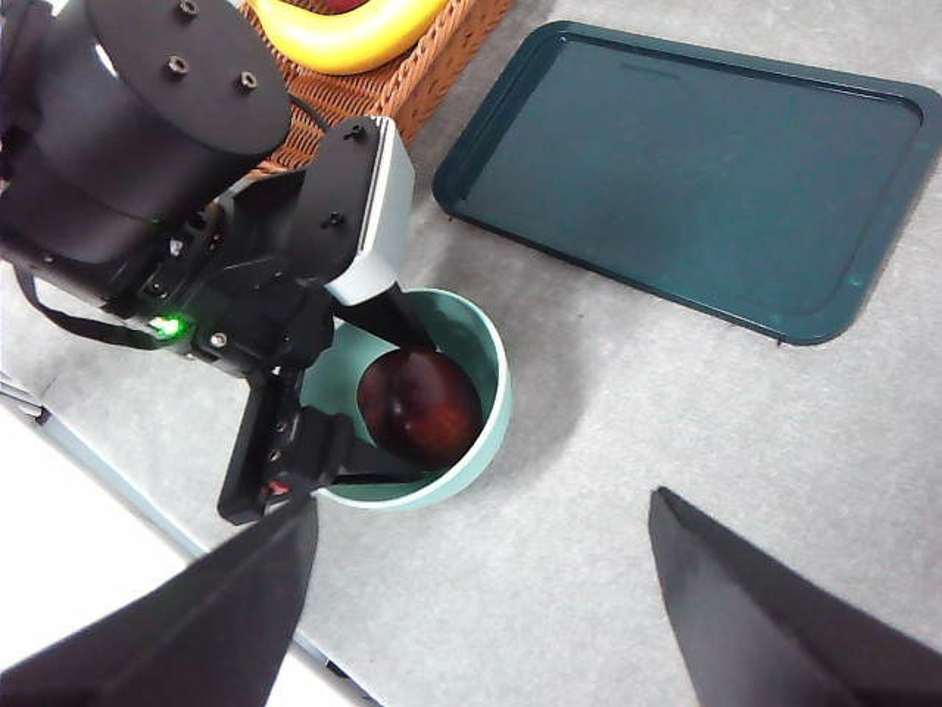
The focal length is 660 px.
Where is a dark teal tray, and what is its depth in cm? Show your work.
Pixel: (705, 177)
Edge pixels: (498, 81), (899, 232)
Span in pixels = √((899 - 498)² + (232 - 81)²) = 428 px
Actual span ≈ 26.8 cm
Distance from the camera = focal length · actual span / span in pixels = 660 · 26.8 / 428 = 41.3 cm
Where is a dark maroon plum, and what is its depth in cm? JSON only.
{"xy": [420, 405], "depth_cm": 31.2}
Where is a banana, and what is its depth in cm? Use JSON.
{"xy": [345, 30], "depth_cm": 47.0}
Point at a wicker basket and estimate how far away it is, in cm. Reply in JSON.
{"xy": [442, 61], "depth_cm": 45.0}
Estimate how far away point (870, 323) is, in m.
0.32
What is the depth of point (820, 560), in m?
0.29
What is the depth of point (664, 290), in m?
0.36
